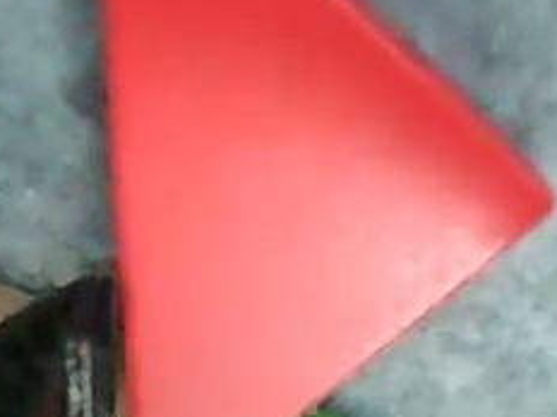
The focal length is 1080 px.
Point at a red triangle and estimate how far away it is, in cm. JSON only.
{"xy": [315, 190], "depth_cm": 11.5}
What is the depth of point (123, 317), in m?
0.13
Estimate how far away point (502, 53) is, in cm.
11.8
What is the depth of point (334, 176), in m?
0.11
